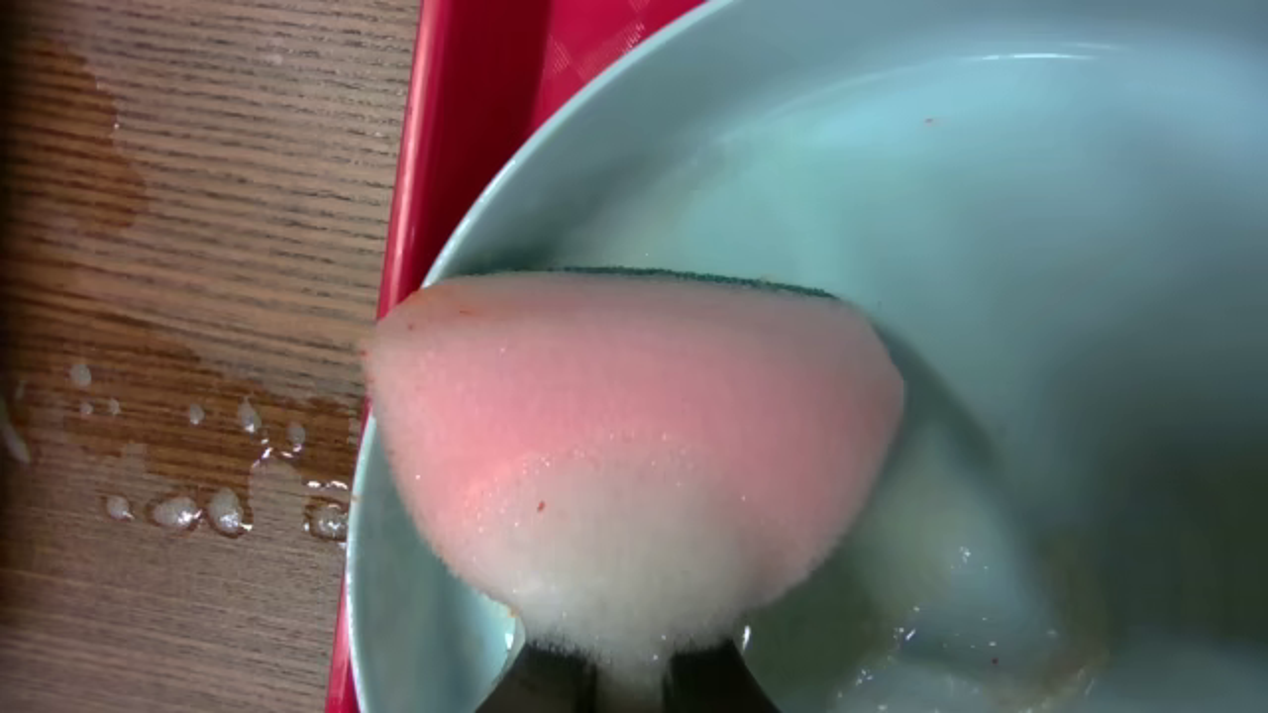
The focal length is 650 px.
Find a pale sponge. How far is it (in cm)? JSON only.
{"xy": [640, 418], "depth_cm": 7.4}
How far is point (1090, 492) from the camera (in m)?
0.097
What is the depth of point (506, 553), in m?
0.073
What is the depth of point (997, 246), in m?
0.093
